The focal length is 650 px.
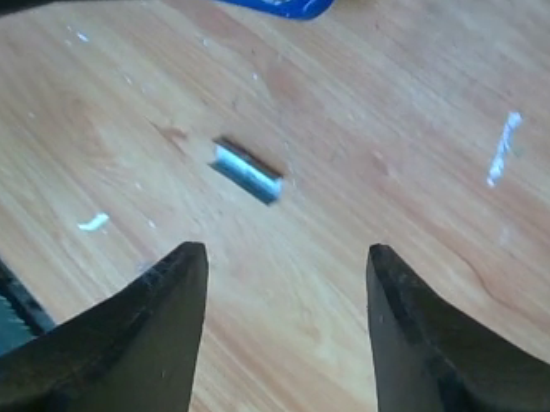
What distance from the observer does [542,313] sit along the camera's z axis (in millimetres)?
210

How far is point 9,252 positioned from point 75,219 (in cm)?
10.4

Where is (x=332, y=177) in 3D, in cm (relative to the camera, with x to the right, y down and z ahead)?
(2.2, -1.1, 25.0)

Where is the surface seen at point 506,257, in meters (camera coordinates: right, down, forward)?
(0.077, 0.017, 0.212)

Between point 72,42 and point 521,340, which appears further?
point 72,42

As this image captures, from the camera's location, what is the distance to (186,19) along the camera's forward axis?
0.895ft

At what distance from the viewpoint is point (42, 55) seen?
1.165 ft

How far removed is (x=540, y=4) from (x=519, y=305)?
3.90 inches

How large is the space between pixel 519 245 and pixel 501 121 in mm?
42

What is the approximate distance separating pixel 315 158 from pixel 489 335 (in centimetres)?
16.4

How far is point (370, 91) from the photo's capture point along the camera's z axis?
0.23m

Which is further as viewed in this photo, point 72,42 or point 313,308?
point 72,42

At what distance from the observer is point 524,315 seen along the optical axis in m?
0.21

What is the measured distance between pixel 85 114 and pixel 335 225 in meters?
0.16

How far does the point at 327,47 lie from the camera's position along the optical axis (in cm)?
23.1

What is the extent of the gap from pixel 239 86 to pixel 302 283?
8.8cm

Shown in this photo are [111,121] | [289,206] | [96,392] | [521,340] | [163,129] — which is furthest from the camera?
[111,121]

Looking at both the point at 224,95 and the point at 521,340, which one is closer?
the point at 521,340

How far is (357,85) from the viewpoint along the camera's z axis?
228mm

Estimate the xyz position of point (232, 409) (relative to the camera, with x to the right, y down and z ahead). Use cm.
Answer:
(-2.2, 10.7, 34.5)

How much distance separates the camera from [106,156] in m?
0.35

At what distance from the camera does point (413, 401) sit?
0.09 metres

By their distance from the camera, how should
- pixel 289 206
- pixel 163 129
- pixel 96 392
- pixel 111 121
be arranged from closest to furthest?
1. pixel 96 392
2. pixel 289 206
3. pixel 163 129
4. pixel 111 121
